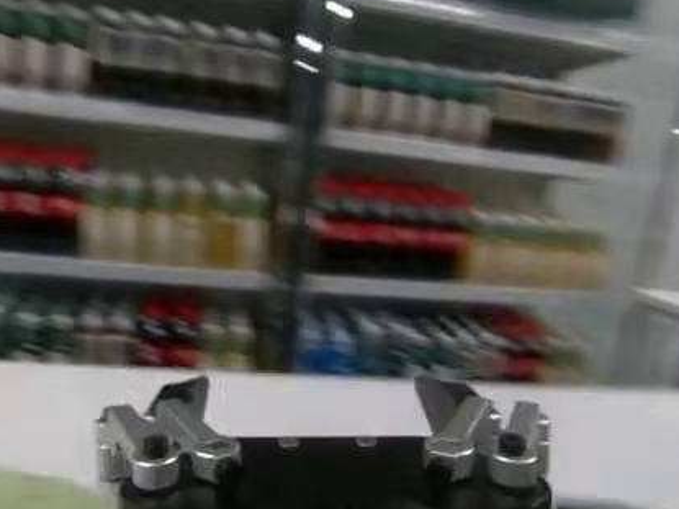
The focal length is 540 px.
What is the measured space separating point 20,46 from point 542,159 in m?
1.33

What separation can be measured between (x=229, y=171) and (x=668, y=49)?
4.124ft

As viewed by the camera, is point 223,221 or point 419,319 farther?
point 419,319

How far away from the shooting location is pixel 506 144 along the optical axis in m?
1.53

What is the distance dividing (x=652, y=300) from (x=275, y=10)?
48.44 inches

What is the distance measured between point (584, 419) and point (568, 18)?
51.79 inches

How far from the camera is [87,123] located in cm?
144.0

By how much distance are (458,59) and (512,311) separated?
2.606ft

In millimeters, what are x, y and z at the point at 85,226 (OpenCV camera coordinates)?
(-600, -66, 1218)

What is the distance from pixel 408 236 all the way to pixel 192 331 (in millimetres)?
612

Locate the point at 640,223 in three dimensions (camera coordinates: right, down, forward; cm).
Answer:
(82.8, -8.5, 158.1)

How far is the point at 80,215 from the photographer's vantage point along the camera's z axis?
3.981ft

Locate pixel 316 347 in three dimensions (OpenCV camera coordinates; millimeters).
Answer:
(-64, 246, 1428)

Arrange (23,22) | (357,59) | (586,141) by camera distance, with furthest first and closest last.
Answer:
(586,141)
(357,59)
(23,22)

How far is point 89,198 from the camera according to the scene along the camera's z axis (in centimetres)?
121.7

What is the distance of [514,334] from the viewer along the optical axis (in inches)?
63.19

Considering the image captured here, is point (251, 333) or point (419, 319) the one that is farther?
point (419, 319)

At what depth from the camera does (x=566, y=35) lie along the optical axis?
1.51 m

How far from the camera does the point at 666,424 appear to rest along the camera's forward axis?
64.1 cm

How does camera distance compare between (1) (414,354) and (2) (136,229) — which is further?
(1) (414,354)

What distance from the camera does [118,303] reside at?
139.3cm

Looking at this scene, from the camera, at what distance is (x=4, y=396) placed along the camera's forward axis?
0.45 meters

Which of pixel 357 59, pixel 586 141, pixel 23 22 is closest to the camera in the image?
pixel 23 22
